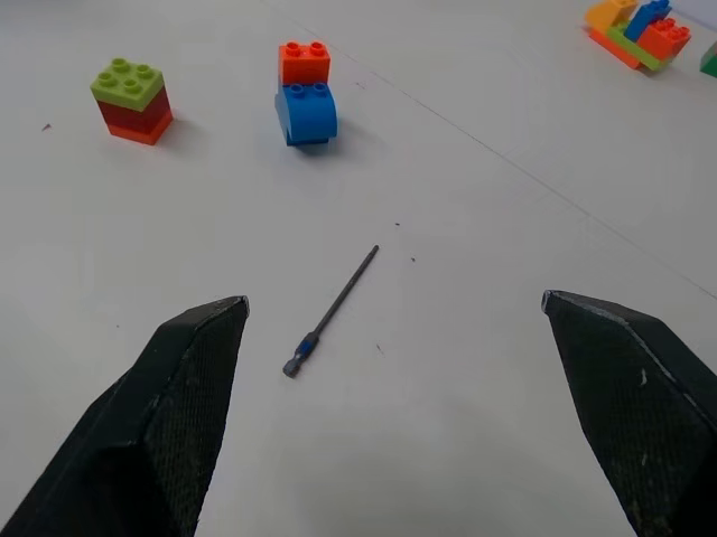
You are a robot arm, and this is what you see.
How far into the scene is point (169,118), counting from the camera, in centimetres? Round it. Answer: 30cm
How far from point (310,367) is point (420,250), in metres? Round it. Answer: 0.10m
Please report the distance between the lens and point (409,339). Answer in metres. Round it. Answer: 0.24m
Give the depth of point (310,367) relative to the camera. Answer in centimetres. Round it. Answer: 23cm
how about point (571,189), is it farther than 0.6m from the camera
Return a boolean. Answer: false
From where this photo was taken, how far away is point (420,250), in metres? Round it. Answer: 0.28m
